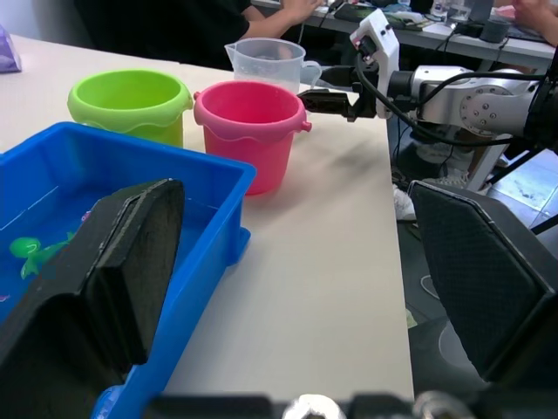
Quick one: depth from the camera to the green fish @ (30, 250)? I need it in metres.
0.268
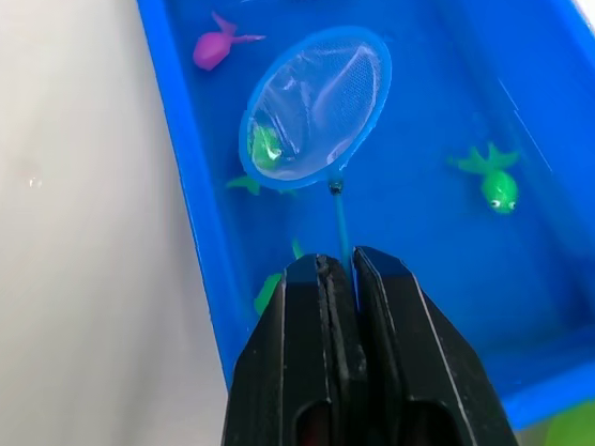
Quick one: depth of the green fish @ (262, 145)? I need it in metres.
0.177
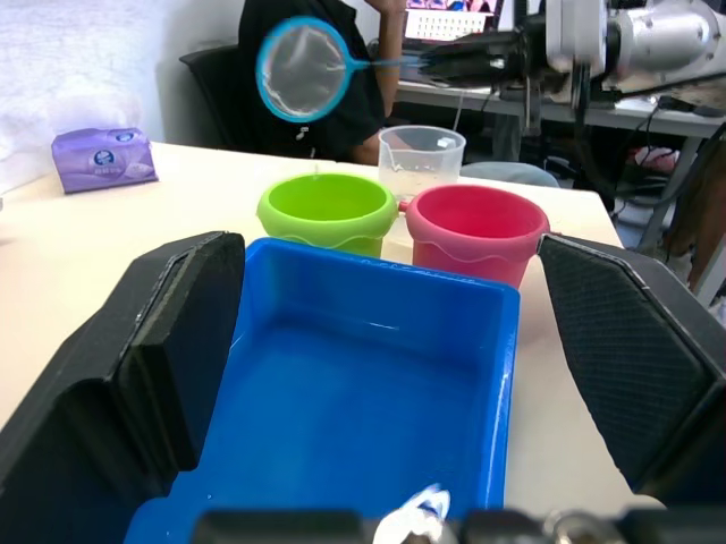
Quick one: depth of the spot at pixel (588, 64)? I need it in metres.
0.292
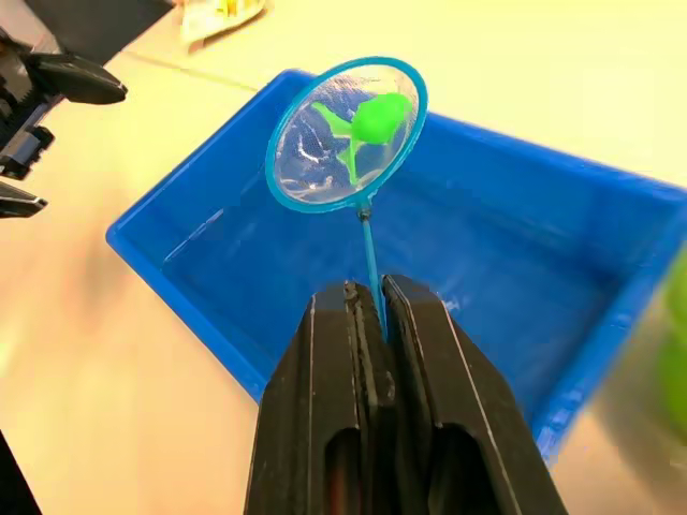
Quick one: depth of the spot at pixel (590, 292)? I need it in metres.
0.233
